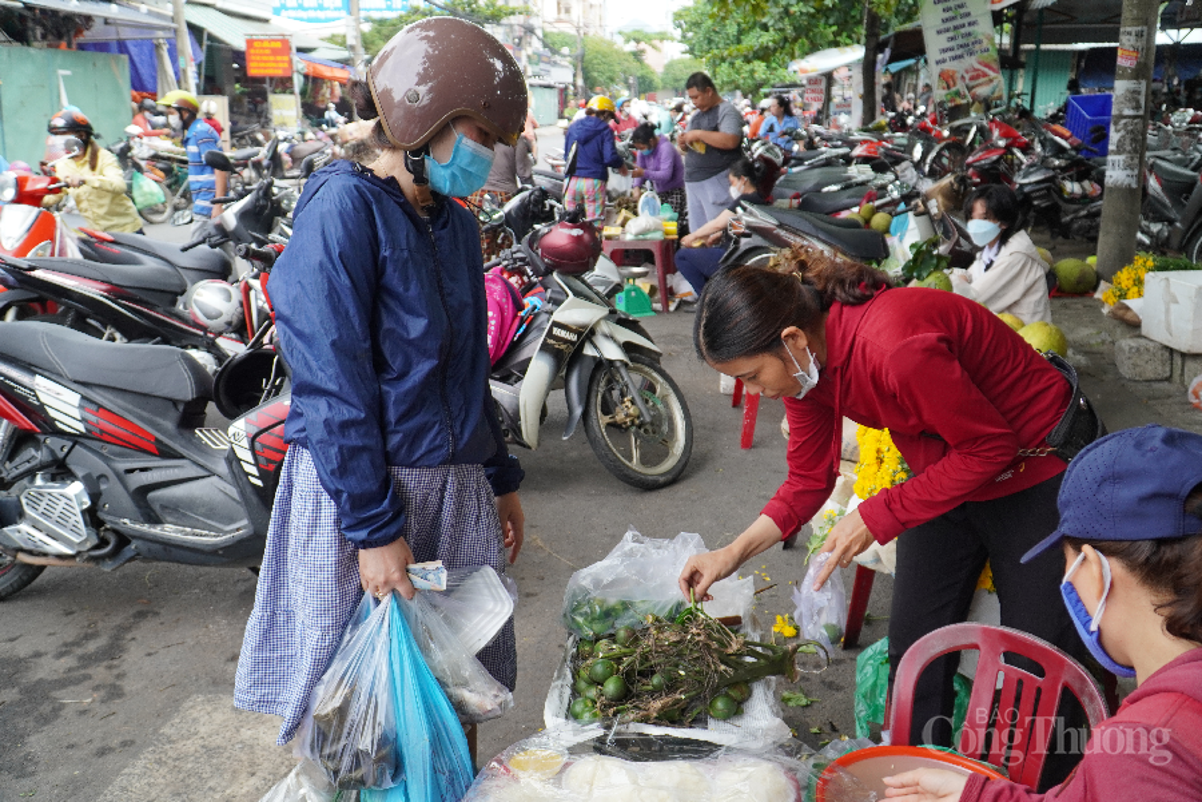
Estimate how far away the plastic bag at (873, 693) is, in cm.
253.9
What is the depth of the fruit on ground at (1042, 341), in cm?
457.4
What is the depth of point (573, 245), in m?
4.625
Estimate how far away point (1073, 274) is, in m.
6.691
